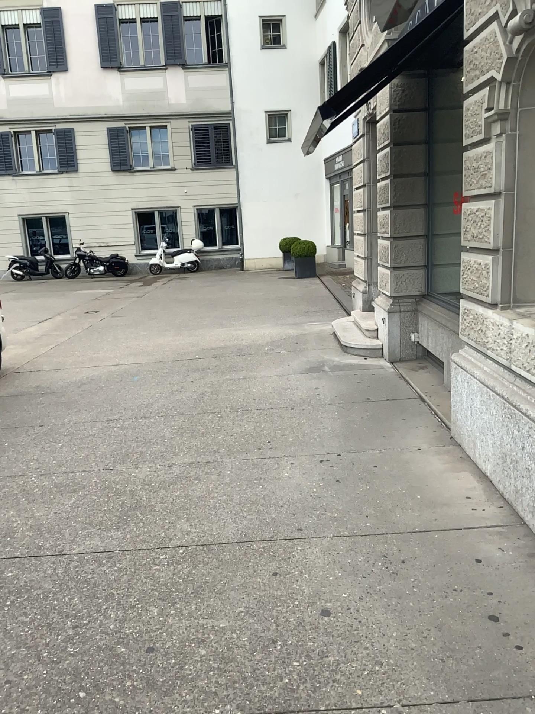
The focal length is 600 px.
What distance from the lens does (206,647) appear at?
2373 millimetres

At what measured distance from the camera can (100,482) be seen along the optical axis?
399 centimetres

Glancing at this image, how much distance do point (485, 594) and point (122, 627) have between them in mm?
1559

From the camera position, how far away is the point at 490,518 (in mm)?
3184

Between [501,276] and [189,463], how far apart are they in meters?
2.41

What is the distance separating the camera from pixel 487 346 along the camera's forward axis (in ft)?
11.8

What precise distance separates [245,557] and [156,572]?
0.44m

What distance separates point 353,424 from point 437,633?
248 cm

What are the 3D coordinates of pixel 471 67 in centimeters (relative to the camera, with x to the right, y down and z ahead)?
(130, -179, 378)

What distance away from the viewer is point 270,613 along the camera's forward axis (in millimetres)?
2547

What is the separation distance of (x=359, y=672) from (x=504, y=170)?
2.67 metres

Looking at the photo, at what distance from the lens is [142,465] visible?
13.9 ft

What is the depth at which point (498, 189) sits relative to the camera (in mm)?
3381

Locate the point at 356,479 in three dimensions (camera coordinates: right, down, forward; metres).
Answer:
(0.57, 0.83, 3.77)

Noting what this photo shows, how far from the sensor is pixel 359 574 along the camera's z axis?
9.10 ft

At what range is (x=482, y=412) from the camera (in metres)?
3.69

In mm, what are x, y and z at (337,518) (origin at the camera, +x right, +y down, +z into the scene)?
(393, 939, 3297)

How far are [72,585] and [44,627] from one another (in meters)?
0.29
